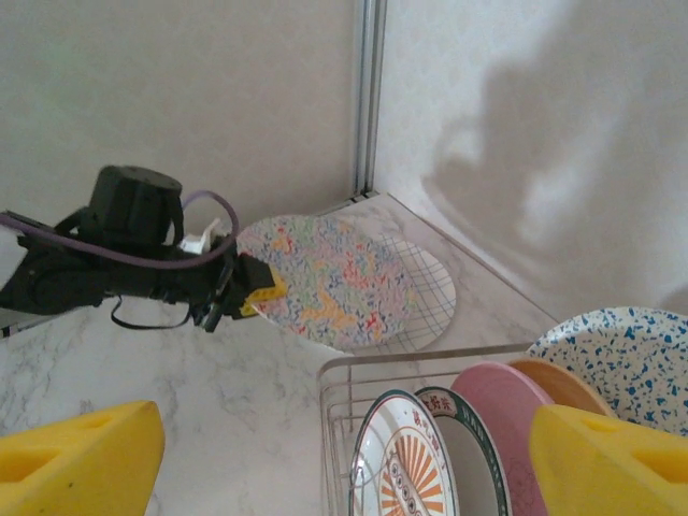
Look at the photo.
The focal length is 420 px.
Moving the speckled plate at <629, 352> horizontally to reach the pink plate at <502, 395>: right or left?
left
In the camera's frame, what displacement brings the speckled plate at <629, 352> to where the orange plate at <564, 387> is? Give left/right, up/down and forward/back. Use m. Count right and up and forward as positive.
(-0.071, -0.020, -0.031)
